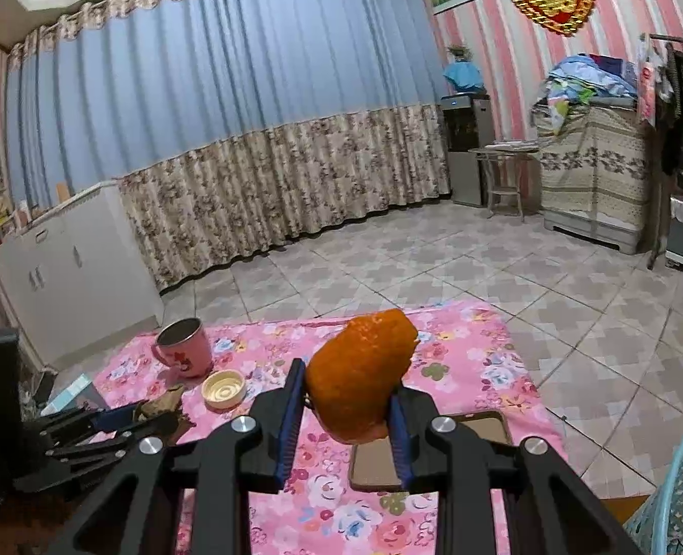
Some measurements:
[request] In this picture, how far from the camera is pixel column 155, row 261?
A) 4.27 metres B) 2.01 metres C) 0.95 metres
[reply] B
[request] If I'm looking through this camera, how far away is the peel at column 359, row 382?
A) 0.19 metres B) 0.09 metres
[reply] B
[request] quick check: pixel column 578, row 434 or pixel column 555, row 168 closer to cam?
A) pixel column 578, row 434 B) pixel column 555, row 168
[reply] A
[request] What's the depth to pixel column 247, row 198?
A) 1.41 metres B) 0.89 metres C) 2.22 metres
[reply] C
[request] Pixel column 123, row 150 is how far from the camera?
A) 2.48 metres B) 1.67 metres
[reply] B
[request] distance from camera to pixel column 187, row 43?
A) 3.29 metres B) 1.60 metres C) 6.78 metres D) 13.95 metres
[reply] B
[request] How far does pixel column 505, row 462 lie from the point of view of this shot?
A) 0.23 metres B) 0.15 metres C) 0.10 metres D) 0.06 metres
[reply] D
